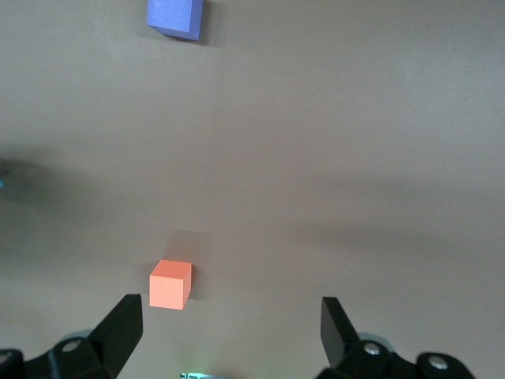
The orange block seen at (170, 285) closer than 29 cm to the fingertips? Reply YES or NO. NO
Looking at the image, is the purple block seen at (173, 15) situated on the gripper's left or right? Left
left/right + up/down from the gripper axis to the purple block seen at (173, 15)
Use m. Left by 0.096 m, then up by 0.267 m
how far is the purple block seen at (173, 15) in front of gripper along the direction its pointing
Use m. 0.281 m
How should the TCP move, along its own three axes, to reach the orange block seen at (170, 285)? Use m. Left by 0.132 m, then down by 0.148 m, then forward by 0.356 m
